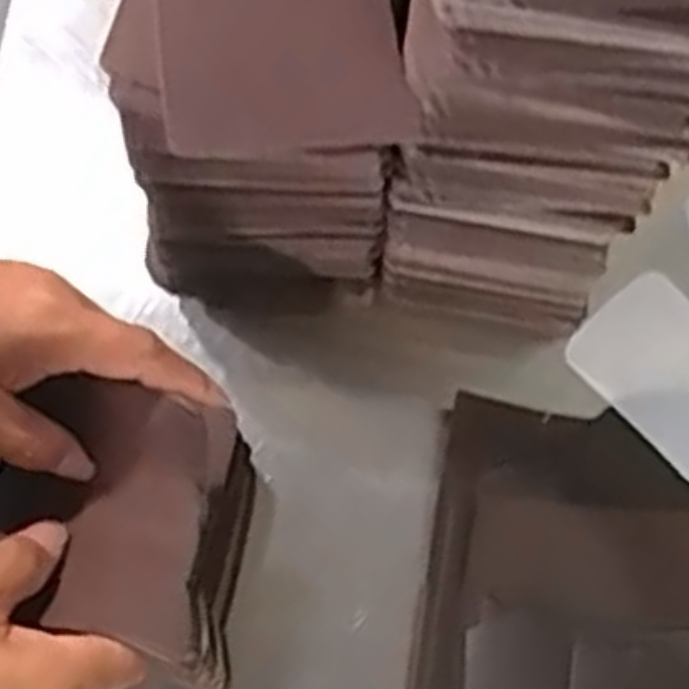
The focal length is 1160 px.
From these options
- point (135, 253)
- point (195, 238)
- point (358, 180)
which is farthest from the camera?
point (135, 253)

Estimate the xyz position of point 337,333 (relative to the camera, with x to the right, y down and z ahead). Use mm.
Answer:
(-4, -5, 662)

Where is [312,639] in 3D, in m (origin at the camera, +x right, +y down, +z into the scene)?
(-0.015, 0.140, 0.538)

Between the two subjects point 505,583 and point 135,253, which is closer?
point 505,583

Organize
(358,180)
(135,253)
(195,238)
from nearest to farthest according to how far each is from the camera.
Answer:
1. (358,180)
2. (195,238)
3. (135,253)

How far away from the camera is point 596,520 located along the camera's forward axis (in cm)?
55.7

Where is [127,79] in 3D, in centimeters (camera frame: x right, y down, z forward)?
(-8.0, -9.7, 44.2)

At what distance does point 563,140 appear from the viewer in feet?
1.45

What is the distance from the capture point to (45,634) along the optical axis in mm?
419

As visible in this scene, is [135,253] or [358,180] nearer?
[358,180]

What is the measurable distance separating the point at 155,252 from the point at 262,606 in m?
0.17

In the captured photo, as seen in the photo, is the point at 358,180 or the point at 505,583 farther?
the point at 505,583

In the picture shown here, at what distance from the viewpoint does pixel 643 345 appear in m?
0.60

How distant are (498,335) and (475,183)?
0.589 ft

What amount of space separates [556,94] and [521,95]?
0.040 ft

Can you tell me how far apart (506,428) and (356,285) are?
10.2 cm

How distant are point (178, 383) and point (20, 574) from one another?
0.09 meters

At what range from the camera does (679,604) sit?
1.811 feet

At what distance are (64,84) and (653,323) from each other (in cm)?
33.7

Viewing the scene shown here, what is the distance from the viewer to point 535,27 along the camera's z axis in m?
0.39

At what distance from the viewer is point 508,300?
0.58 metres

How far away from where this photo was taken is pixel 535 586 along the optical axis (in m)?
0.55

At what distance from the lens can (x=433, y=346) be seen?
26.02 inches
